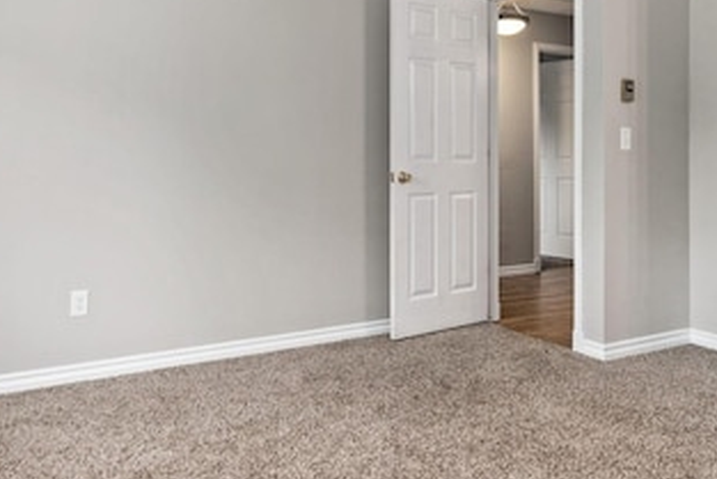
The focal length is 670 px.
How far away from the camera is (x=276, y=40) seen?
3.61 m

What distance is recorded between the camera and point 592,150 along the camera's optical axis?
355 cm

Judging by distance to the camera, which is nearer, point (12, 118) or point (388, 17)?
point (12, 118)

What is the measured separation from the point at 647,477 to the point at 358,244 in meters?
2.11

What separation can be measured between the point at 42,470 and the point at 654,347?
3028mm

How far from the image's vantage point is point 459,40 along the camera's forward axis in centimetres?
398

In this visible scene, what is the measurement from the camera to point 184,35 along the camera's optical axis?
11.0ft

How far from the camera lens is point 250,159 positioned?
3609 mm

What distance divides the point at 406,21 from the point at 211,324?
199 cm

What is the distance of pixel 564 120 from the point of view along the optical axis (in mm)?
7196

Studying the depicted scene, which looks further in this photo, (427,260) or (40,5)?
(427,260)

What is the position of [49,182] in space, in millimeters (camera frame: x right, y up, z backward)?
(-1427, 276, -3122)

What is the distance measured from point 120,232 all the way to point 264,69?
1132 mm

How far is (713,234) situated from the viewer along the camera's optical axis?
377cm

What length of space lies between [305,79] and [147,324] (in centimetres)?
154

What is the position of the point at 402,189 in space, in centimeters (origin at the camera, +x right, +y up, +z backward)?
(25, 30, -386)

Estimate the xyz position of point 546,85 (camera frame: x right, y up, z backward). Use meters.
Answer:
(2.11, 1.74, -7.38)

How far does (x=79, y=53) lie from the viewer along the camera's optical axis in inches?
123

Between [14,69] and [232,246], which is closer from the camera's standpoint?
[14,69]

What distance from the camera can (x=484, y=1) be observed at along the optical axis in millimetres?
4061

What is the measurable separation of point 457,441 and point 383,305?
1.60 meters
